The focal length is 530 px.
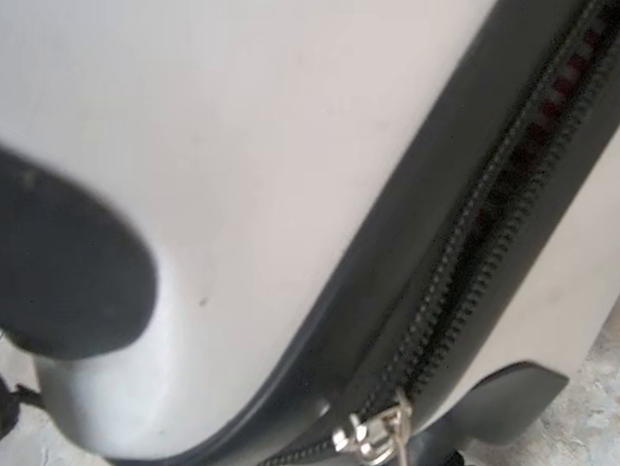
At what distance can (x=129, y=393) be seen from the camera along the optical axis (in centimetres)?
8.7

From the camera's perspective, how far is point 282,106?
6.7cm

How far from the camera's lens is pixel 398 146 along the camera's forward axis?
0.255 feet

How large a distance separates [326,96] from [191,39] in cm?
1.7

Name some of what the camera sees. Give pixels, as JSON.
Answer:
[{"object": "slider", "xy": [372, 436]}]

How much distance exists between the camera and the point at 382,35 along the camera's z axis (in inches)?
2.68

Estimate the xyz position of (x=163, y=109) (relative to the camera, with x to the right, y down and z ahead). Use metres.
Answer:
(-0.015, -0.013, 0.061)

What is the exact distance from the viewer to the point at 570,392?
0.203 metres

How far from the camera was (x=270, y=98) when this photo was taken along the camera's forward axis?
0.215ft

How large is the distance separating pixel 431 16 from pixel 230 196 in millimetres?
35

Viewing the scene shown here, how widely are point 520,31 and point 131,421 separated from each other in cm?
8.3

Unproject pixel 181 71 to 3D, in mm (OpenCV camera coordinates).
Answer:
(-13, -16, 60)

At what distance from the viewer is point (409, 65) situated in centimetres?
7.2

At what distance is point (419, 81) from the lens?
7.4cm
